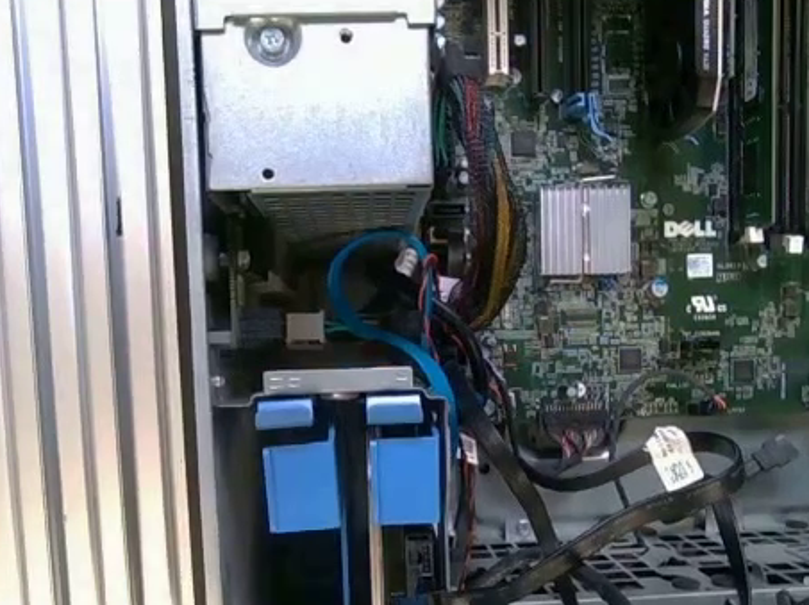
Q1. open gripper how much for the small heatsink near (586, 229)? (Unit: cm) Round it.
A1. about 4 cm

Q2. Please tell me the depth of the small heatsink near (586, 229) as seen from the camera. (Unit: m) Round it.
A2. about 0.33 m

